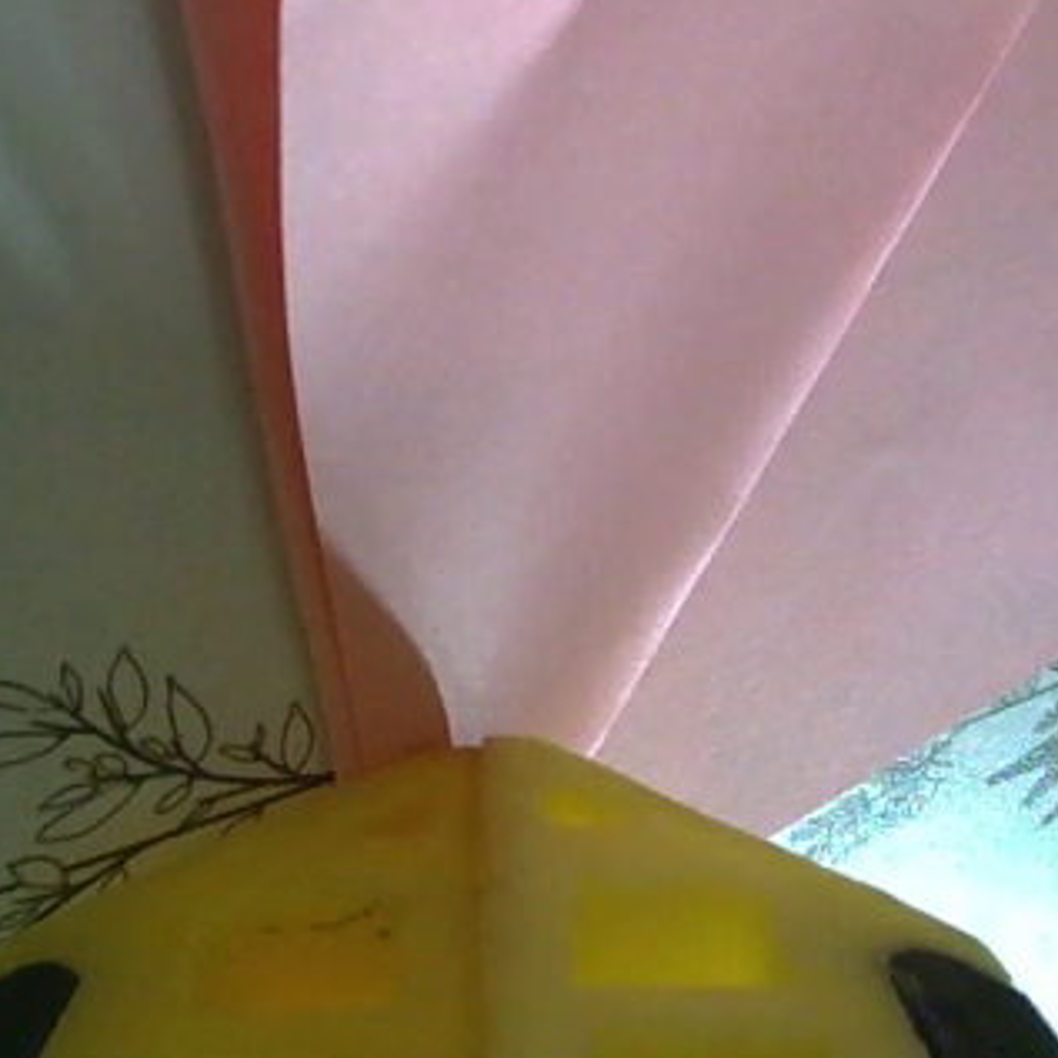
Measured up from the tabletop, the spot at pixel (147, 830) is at zero centimetres.
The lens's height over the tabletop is seven centimetres.
